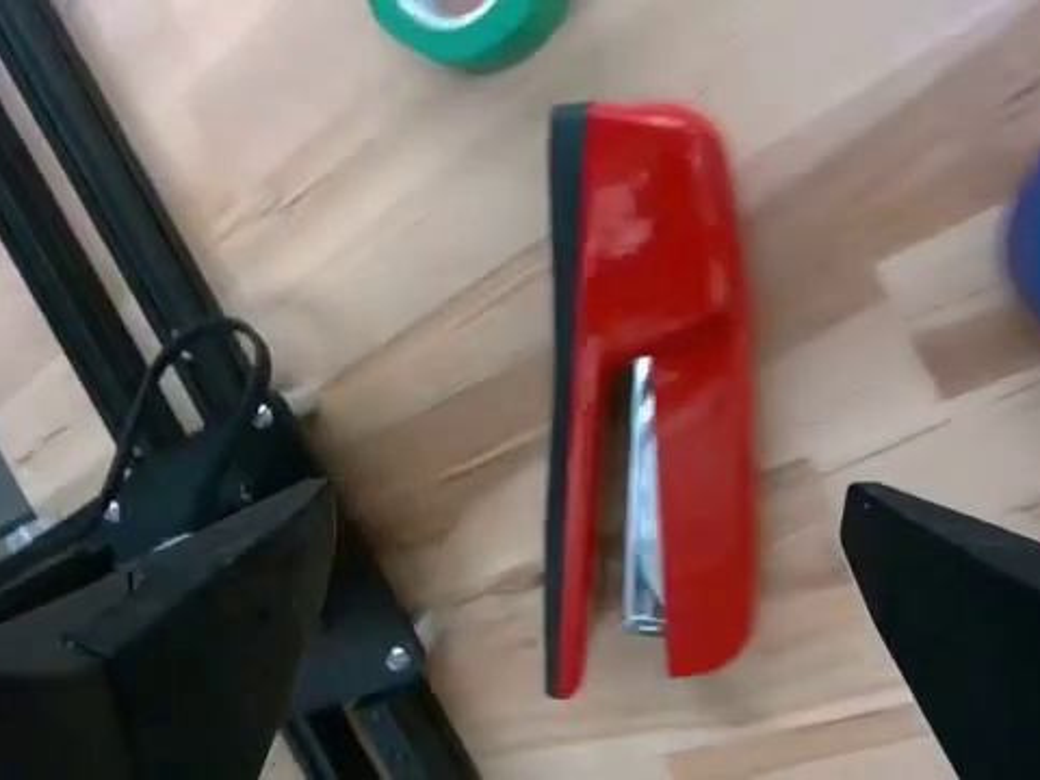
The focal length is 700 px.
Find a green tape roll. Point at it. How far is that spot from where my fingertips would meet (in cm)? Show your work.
Where the fingertips would meet: pixel (587, 518), depth ≈ 11.0 cm
Green tape roll: pixel (477, 40), depth ≈ 20.0 cm
Forward = object depth − fingertip depth = 20.0 − 11.0 = 9.0 cm
Right of the fingertips ≈ -2.3 cm
Down from the fingertips ≈ -12.1 cm
Distance = √(forward² + right² + down²) = √(9.0² + (-2.3)² + (-12.1)²) = 15.3 cm
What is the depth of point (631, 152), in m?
0.17
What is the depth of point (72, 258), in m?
0.30
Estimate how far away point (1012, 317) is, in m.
0.19
